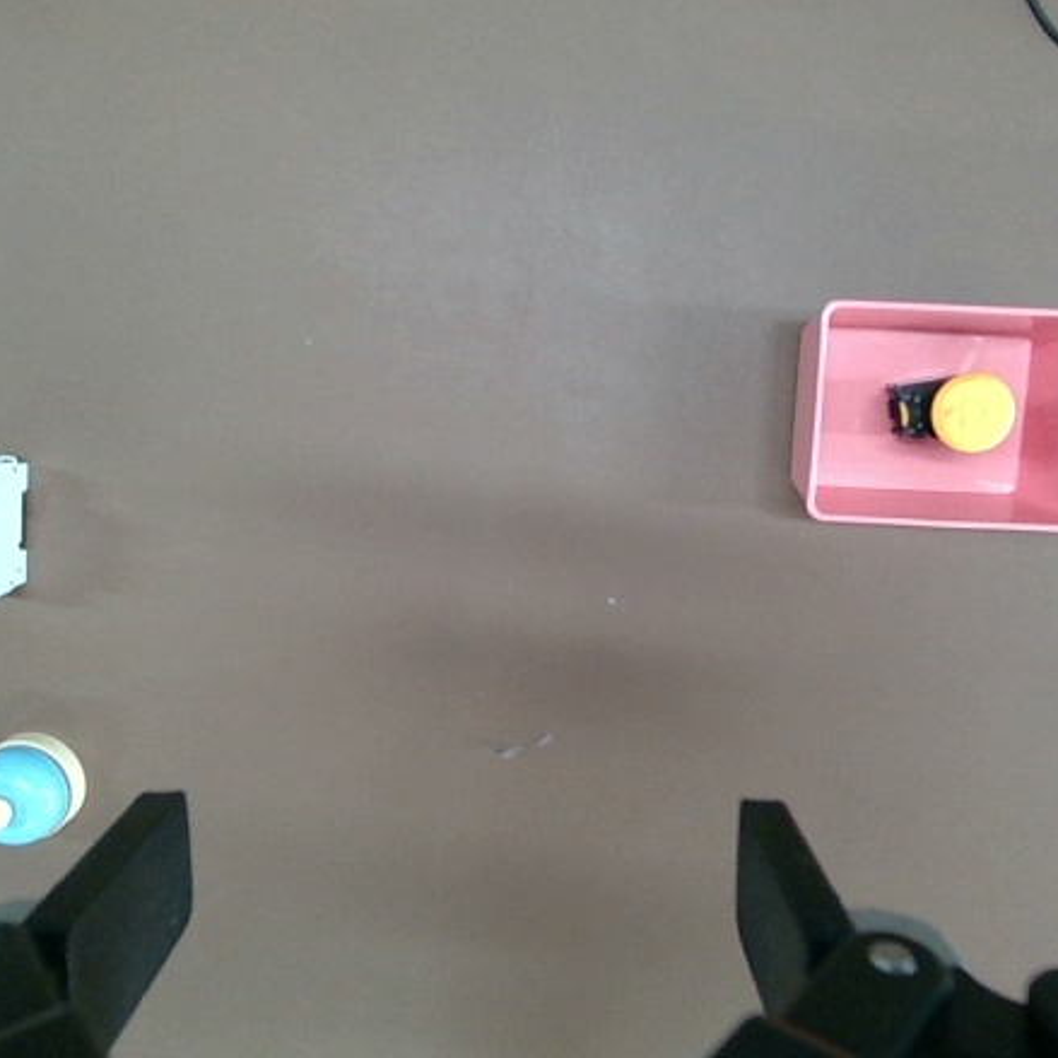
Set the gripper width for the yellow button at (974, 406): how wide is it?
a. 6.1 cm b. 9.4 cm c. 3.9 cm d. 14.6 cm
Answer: c
